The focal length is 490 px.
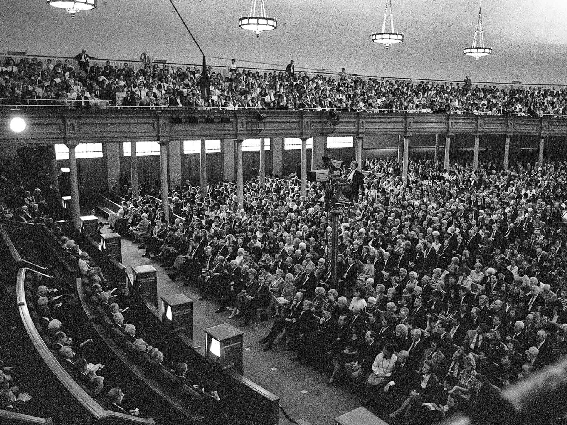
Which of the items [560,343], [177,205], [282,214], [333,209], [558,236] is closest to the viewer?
[560,343]

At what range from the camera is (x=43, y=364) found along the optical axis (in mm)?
7009

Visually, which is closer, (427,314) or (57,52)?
(427,314)

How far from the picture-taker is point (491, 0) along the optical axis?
30.9m

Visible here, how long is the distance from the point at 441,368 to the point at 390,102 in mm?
20272

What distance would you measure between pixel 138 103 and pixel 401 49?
21.8 meters

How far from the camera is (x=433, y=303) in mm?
9510

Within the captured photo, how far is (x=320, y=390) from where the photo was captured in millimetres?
8932

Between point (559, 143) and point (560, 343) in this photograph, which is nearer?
point (560, 343)

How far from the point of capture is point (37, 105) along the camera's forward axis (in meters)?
16.7

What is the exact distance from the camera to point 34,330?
25.9 ft

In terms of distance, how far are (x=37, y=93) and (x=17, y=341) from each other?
1103 centimetres

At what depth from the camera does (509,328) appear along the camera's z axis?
8381 mm

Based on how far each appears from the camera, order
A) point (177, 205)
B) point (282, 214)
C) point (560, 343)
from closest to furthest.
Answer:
point (560, 343) → point (282, 214) → point (177, 205)

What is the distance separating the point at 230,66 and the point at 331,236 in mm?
18239

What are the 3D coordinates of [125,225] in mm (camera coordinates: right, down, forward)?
(-5904, 490, 19006)

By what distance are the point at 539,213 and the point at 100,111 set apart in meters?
15.2

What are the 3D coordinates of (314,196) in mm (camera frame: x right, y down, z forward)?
(1335, -669, 20895)

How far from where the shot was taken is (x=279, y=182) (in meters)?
24.5

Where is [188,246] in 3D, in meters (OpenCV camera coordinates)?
(-2.90, 1.05, 15.42)

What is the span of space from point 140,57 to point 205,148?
5659 mm

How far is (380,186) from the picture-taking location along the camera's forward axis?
69.9 ft

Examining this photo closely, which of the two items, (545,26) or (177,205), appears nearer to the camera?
(177,205)
